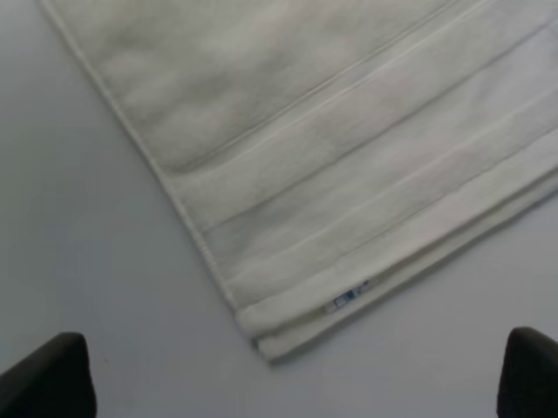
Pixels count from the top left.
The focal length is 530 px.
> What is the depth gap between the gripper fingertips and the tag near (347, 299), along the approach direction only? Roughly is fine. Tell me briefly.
Around 15 cm to go.
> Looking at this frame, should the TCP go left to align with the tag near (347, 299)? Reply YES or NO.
NO
